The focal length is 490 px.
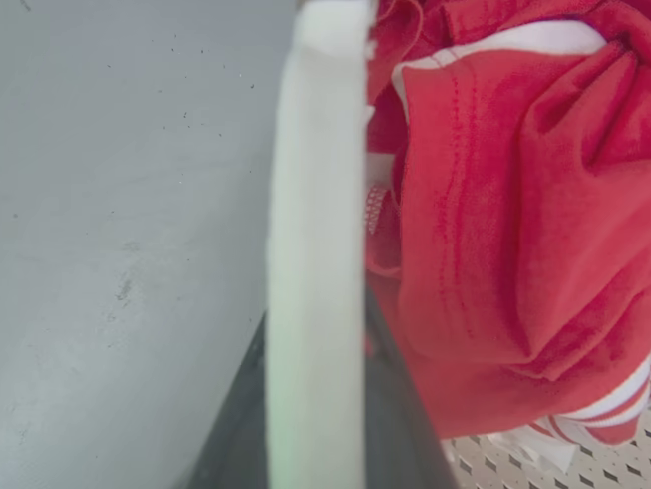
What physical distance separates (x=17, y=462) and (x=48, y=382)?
8.1 cm

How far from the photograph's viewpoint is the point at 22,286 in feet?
1.405

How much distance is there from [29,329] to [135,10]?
1.011ft

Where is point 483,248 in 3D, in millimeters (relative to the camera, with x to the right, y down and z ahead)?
(45, 1, 140)

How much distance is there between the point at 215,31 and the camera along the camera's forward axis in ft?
1.546

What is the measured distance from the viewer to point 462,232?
0.460 ft

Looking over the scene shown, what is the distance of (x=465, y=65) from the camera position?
5.69 inches

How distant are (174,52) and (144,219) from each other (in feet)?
0.527

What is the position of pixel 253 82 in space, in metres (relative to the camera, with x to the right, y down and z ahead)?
(-0.068, -0.154, 0.469)

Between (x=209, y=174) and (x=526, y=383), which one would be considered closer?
(x=526, y=383)

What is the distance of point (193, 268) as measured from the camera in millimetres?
457

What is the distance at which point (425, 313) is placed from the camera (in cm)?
14.9

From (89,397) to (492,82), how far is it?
17.36 inches

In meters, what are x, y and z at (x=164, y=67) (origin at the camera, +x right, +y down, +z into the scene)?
(-0.151, -0.166, 0.465)

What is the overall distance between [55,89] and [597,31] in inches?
17.79

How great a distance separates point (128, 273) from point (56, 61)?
207 mm

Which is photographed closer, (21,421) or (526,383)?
(526,383)

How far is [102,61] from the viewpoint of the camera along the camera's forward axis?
45.8cm

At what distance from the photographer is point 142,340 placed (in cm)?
44.8

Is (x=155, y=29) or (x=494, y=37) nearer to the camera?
(x=494, y=37)

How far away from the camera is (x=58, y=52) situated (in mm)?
453
